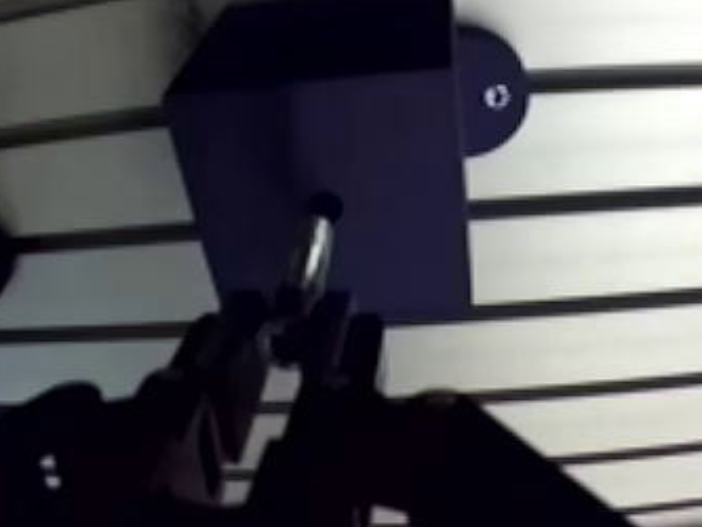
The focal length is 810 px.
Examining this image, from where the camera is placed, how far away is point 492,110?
255 millimetres

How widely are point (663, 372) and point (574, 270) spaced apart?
2.90 inches

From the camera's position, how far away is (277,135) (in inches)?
8.00

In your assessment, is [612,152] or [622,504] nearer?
[612,152]

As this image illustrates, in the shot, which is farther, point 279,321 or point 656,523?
point 656,523

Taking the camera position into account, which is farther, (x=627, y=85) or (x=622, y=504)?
(x=622, y=504)

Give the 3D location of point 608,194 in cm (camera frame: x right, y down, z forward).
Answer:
(9.6, -2.6, 29.3)

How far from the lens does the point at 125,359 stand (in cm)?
35.9

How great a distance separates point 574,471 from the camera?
0.383 m

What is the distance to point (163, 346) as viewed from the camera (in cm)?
35.1

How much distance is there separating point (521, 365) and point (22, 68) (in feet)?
0.772

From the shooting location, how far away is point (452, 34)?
0.673 ft

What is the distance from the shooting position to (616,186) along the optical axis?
11.13 inches

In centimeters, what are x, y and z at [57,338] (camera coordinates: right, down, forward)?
(-13.7, 3.5, 35.8)

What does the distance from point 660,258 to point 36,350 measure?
28.0 cm

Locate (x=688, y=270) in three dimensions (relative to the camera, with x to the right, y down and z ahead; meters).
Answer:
(0.134, 0.003, 0.303)

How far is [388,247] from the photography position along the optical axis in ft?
0.727

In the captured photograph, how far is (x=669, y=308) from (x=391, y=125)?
177mm

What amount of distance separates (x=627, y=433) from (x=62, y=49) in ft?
0.976

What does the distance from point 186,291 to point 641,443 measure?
224mm

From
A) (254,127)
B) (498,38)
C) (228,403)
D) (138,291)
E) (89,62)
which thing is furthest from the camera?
(138,291)

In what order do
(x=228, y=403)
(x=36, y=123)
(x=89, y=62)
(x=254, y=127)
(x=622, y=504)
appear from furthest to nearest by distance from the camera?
(x=622, y=504) → (x=36, y=123) → (x=89, y=62) → (x=254, y=127) → (x=228, y=403)

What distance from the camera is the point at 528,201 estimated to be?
0.297 metres
